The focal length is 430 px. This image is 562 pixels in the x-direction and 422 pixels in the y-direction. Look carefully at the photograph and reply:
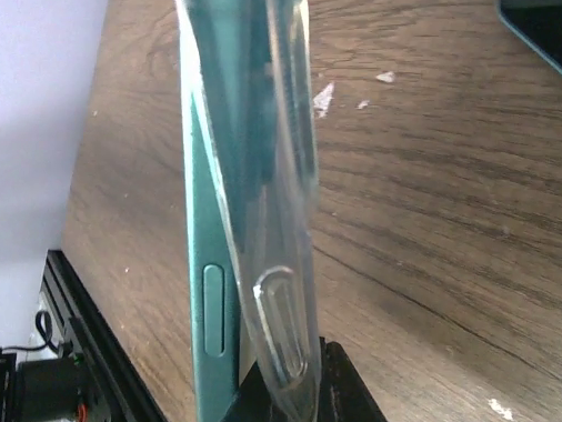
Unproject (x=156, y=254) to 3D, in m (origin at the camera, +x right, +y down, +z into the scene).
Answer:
(-0.110, 0.039, 0.386)

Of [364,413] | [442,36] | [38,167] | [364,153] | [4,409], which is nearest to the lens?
[364,413]

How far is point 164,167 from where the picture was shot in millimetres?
393

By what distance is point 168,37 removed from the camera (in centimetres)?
42.4

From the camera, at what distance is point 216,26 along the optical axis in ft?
0.157

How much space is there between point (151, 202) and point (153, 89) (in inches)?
4.64

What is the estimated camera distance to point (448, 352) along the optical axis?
166 mm

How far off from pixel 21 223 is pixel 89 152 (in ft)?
0.637

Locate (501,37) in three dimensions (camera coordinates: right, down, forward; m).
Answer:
(0.086, -0.068, 0.164)

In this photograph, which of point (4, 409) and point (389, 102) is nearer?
point (389, 102)

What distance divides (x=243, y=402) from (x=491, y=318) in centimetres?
12.1

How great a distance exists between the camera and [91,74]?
678 millimetres

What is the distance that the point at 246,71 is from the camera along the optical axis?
49 millimetres

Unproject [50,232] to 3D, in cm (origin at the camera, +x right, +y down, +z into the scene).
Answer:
(-37.0, 3.5, 70.4)

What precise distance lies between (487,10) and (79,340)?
50.3 centimetres

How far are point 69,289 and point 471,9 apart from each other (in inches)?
22.41

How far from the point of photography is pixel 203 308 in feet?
0.215

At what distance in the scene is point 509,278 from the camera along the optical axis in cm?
15.2

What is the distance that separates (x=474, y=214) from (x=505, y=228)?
0.013 meters

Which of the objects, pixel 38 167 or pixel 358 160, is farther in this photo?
pixel 38 167

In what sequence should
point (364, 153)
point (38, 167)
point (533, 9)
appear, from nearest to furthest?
point (533, 9), point (364, 153), point (38, 167)

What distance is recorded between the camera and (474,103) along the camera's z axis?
17.0cm

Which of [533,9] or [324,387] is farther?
[533,9]
